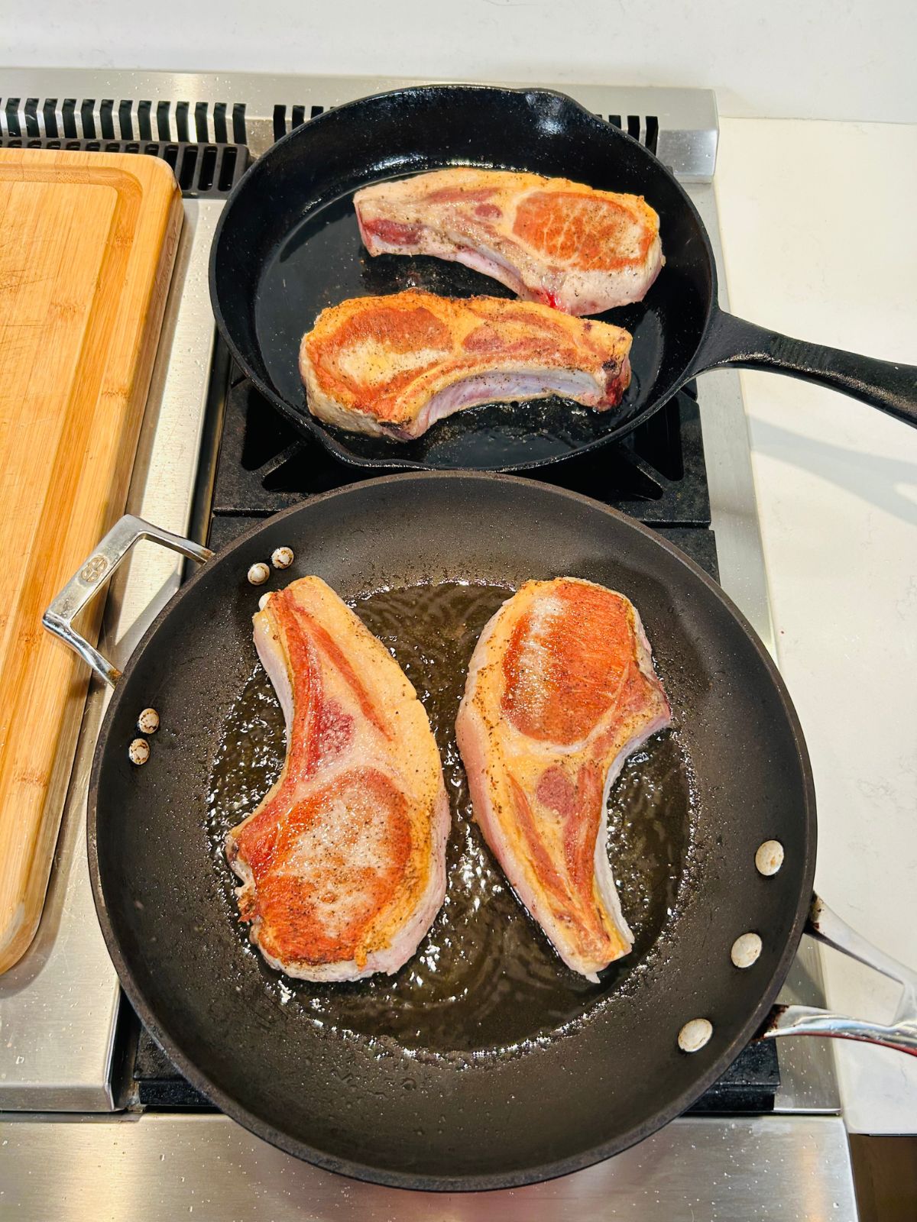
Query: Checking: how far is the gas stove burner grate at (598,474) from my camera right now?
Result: 581 millimetres
